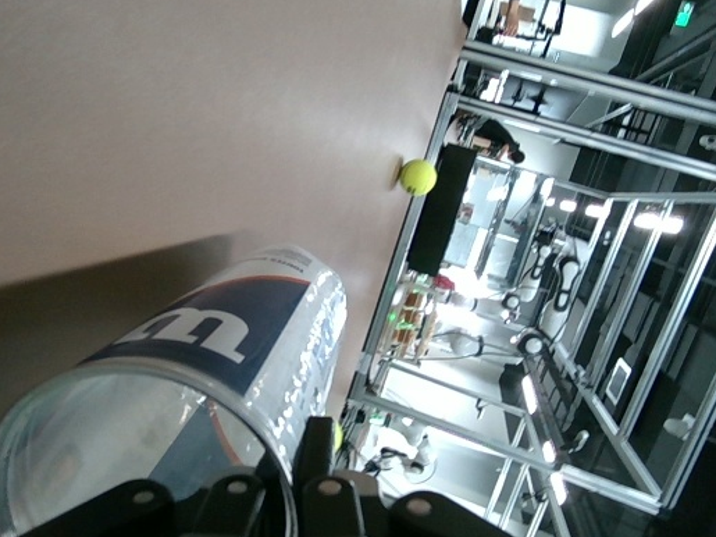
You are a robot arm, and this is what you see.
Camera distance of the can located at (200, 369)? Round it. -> 14 centimeters
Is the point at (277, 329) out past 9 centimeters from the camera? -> yes
